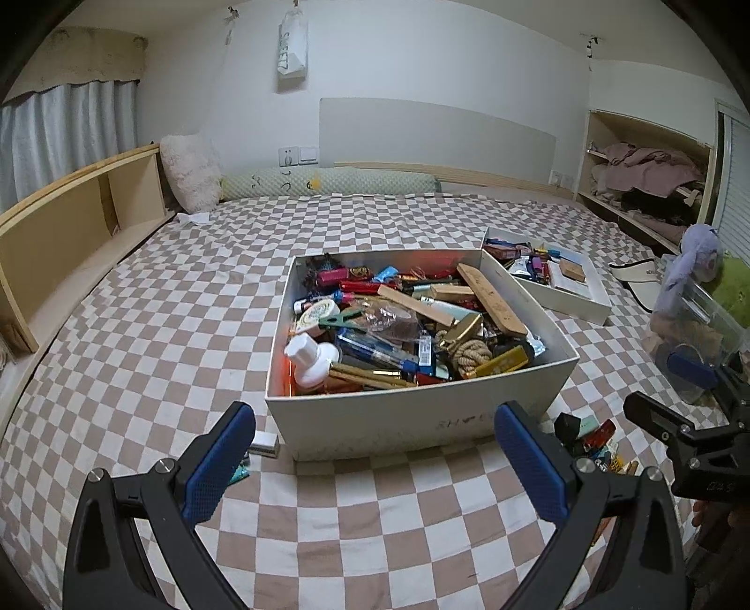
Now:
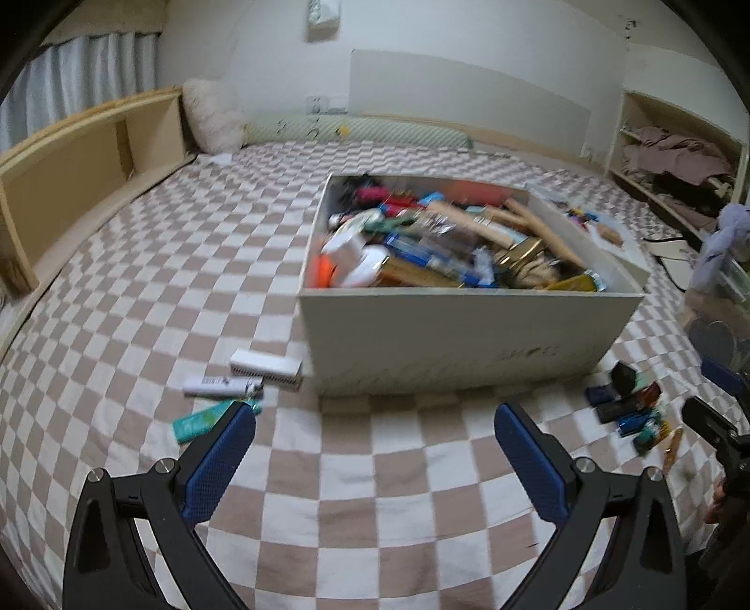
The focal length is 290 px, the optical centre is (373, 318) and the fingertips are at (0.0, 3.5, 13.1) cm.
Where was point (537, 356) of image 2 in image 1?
[475, 421]
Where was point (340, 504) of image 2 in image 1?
[313, 545]
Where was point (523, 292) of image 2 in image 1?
[447, 383]
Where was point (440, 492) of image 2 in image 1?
[391, 535]
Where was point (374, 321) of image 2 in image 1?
[326, 414]
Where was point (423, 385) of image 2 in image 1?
[376, 451]
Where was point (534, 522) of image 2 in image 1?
[473, 557]
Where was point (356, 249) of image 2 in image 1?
[311, 351]
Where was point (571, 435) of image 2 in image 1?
[509, 485]
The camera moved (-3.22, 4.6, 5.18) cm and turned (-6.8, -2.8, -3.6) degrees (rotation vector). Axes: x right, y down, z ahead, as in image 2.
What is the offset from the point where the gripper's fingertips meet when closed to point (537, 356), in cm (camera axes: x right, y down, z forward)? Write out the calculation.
Match in image 1: (475, 421)
Lens distortion: too large to triangulate
Depth ≈ 21.7 cm
Right of the camera ≈ 14.0 cm
Down from the camera ≈ 3.2 cm
Offset = (right, down, depth) - fingertips = (14.0, 3.2, 21.7) - (0.0, 3.5, 13.1) = (14.0, -0.3, 8.6) cm
If I closed now, would that point be between the fingertips? no
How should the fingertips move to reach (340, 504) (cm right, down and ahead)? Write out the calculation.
Match in image 1: (313, 545)
Lens distortion: too large to triangulate
Depth ≈ 16.9 cm
Right of the camera ≈ -2.3 cm
Down from the camera ≈ 12.8 cm
Offset = (right, down, depth) - fingertips = (-2.3, 12.8, 16.9) - (0.0, 3.5, 13.1) = (-2.3, 9.3, 3.8) cm
If I closed now, would that point be between the fingertips? no
